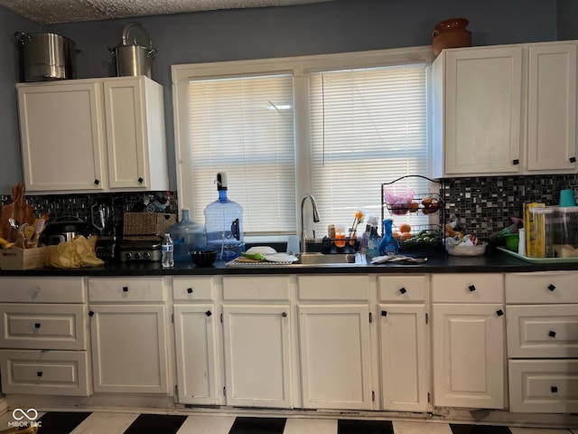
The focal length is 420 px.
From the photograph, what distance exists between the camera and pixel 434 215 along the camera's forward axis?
111 inches

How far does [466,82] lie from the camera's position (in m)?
2.45

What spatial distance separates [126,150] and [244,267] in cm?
115

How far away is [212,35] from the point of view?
293 cm

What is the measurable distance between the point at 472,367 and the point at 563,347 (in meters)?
0.46

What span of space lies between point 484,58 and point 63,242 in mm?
2739

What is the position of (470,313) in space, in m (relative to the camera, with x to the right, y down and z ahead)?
(0.95, 0.50, 2.21)

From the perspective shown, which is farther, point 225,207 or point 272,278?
point 225,207

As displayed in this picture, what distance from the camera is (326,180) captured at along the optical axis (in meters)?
2.92

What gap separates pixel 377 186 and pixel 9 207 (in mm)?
2405

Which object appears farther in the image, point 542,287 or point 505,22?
point 505,22

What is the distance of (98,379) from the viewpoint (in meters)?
2.48

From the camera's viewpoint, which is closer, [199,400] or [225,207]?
[199,400]

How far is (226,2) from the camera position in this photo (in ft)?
9.14

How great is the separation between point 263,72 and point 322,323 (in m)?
1.71

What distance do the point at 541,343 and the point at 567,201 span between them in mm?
788

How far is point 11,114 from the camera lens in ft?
9.26

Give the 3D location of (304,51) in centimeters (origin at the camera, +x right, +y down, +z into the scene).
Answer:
(11, -112, 286)

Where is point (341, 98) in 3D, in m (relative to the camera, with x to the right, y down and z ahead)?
(0.36, -0.81, 2.86)

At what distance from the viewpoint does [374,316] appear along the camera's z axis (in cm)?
227

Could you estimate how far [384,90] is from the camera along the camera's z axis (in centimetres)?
282
